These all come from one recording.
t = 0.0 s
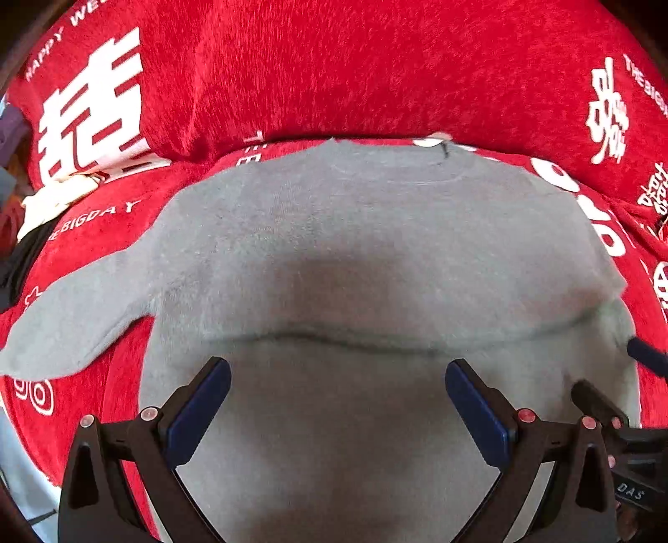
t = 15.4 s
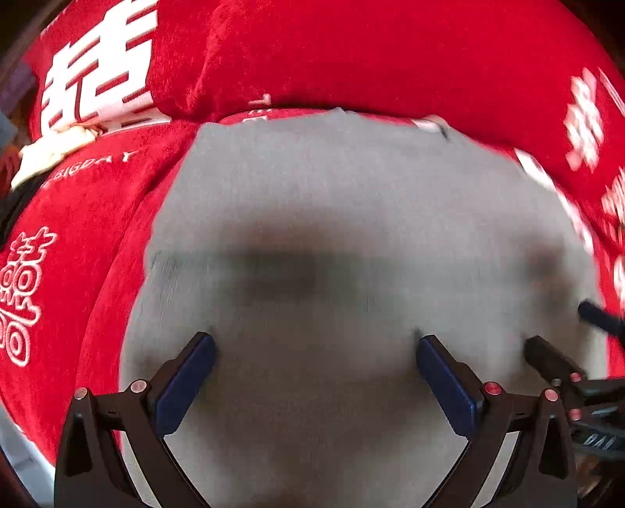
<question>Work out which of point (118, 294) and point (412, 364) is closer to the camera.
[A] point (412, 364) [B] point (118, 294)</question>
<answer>A</answer>
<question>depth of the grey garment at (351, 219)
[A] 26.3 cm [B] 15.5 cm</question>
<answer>B</answer>
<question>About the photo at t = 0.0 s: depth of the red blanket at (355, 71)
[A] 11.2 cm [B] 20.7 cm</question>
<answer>B</answer>
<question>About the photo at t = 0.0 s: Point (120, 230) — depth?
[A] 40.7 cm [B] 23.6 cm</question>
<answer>B</answer>
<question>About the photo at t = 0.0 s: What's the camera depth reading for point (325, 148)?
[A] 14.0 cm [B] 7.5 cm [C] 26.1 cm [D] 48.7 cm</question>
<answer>C</answer>
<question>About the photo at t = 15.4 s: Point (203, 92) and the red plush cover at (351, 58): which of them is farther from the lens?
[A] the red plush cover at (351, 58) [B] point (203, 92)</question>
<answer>B</answer>
